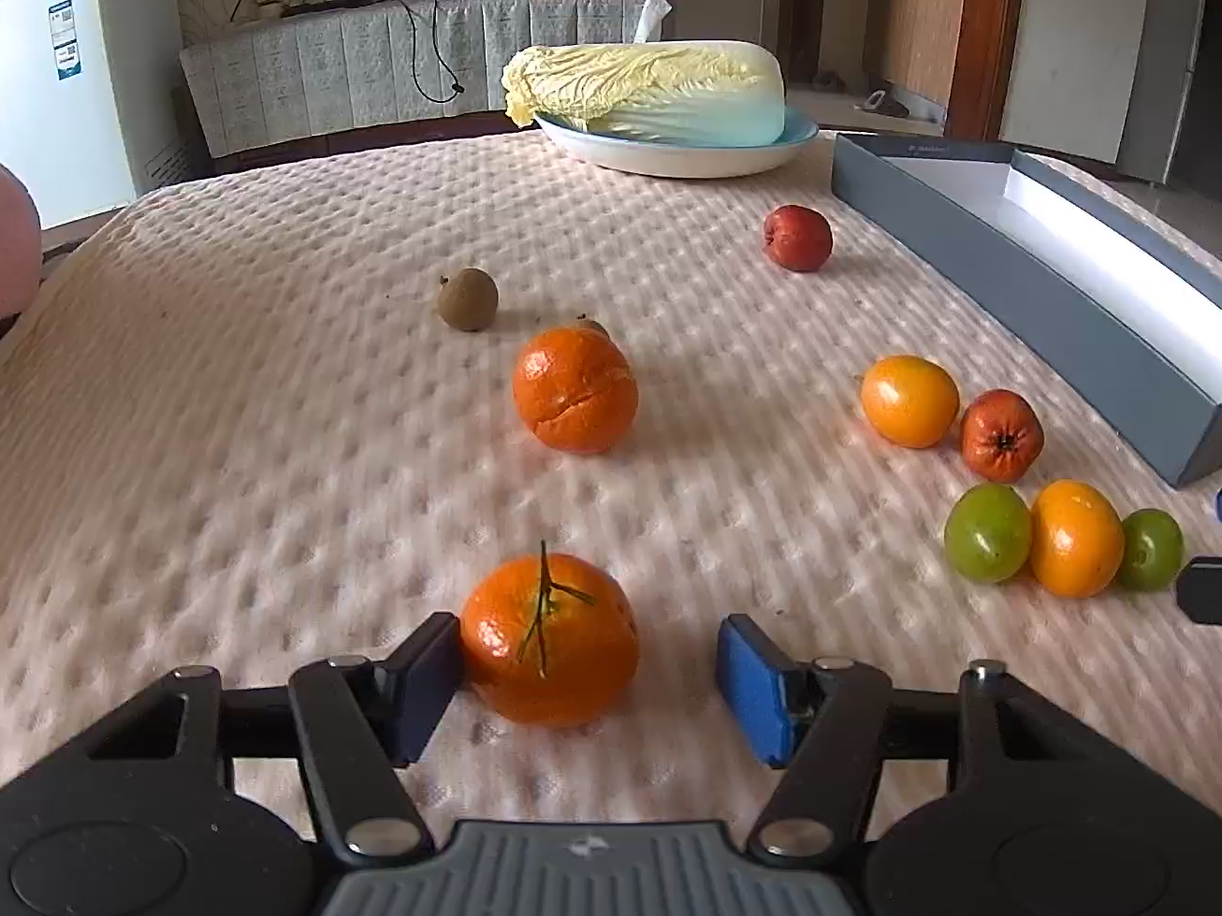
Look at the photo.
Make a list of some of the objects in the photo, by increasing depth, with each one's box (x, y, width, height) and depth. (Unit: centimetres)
small yellow-orange citrus: [1029, 480, 96, 118], 16.2 cm
green fruit: [1117, 508, 68, 83], 16.2 cm
green fruit: [943, 483, 89, 100], 17.0 cm
brown round fruit: [961, 389, 83, 95], 20.2 cm
brown round fruit: [436, 268, 63, 64], 27.4 cm
brown round fruit: [764, 205, 69, 67], 31.3 cm
white plate: [535, 108, 284, 71], 40.2 cm

